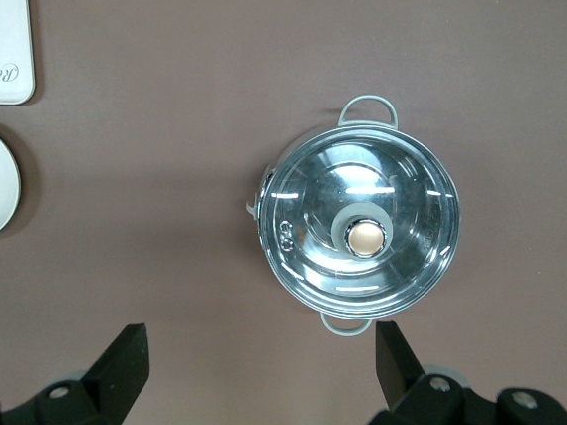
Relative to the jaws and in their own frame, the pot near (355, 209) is 9 centimeters right, 0 centimeters up and 29 centimeters forward.
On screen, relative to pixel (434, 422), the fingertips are higher.
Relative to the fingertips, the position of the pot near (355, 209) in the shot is higher.
